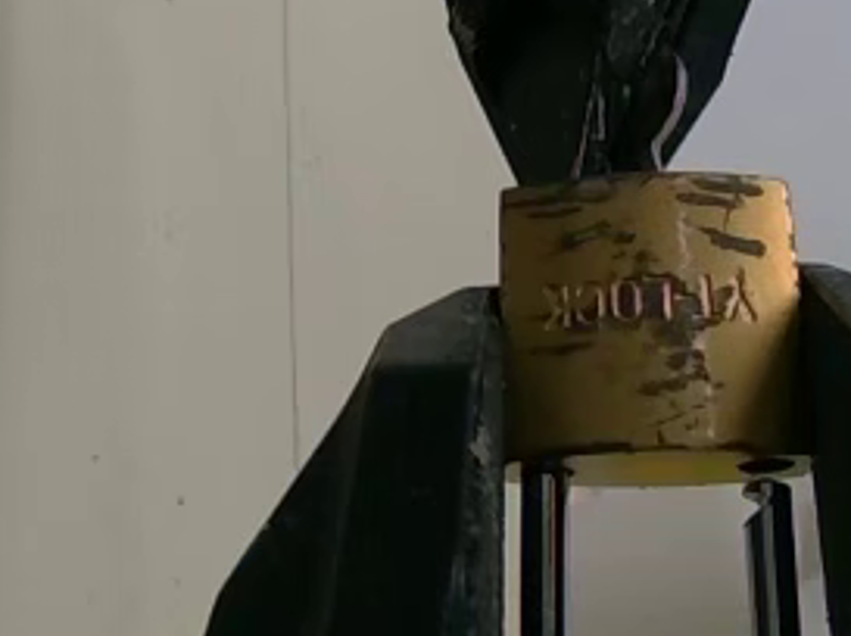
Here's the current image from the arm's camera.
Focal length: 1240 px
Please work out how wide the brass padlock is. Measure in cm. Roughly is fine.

2 cm.

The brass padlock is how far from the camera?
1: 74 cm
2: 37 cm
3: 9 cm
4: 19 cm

3

